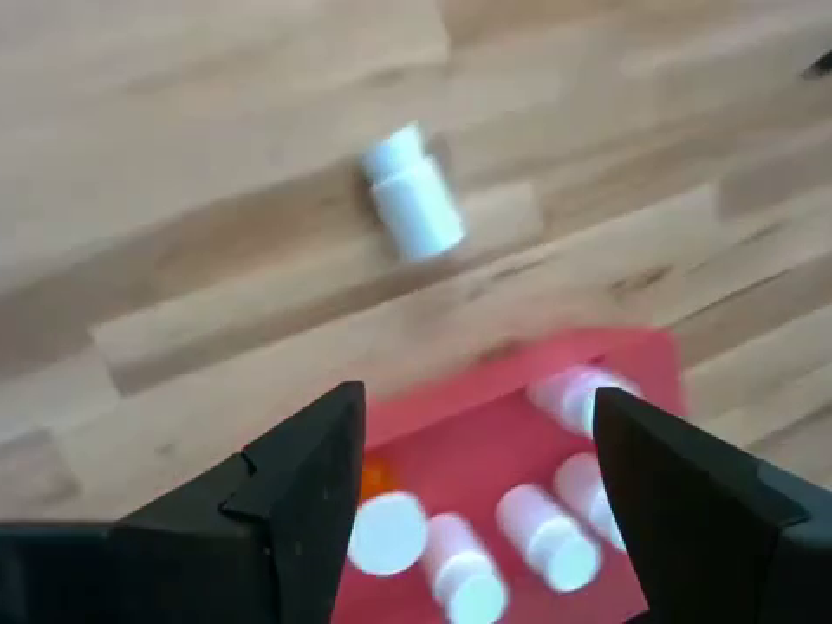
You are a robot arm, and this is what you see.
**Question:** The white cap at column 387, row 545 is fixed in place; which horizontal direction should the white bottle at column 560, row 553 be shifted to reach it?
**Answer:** Left

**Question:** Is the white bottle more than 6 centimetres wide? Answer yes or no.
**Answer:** No

